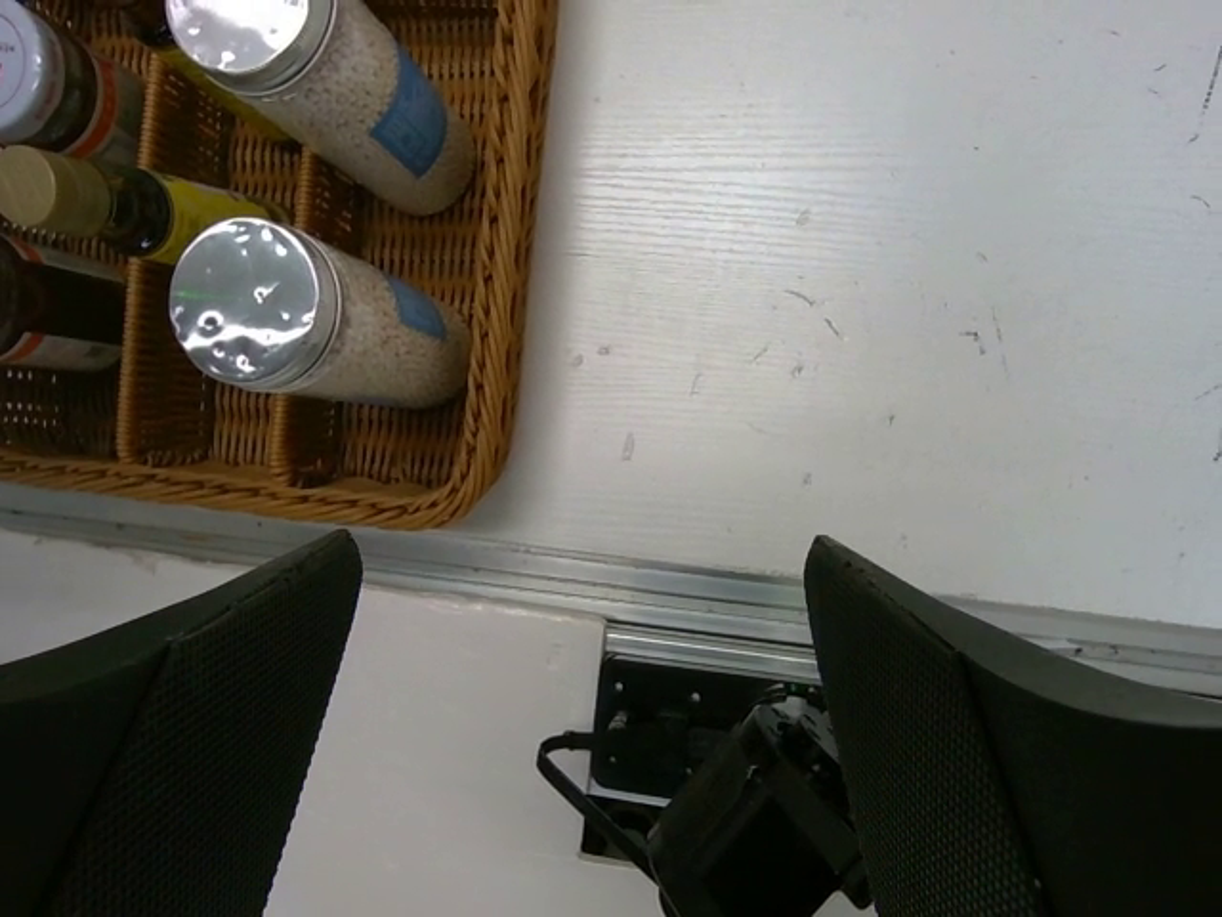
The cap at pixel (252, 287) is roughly fifty-seven millimetres across.
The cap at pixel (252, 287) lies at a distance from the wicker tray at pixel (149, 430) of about one hundred eighty-seven millimetres.
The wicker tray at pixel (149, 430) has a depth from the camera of three hundred eighty-two millimetres.
